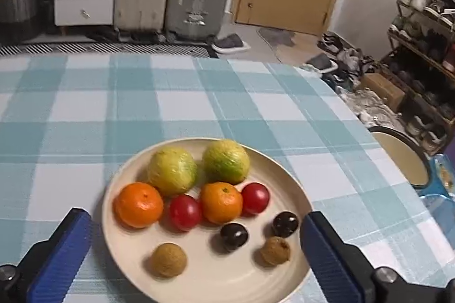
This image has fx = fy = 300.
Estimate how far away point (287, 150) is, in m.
0.372
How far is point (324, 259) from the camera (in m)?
0.083
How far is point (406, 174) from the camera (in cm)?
65.8
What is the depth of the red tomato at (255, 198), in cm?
29.0
